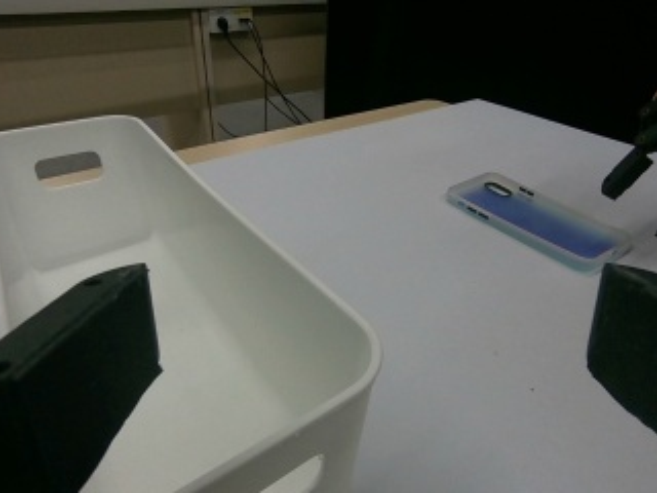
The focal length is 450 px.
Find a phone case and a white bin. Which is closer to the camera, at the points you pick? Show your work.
Phone case: pixel (553, 229), depth ≈ 38.4 cm
White bin: pixel (245, 424), depth ≈ 21.9 cm
Depths: 21.9 < 38.4
Answer: white bin
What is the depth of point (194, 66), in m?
1.622
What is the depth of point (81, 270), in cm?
31.4
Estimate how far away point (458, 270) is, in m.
0.337
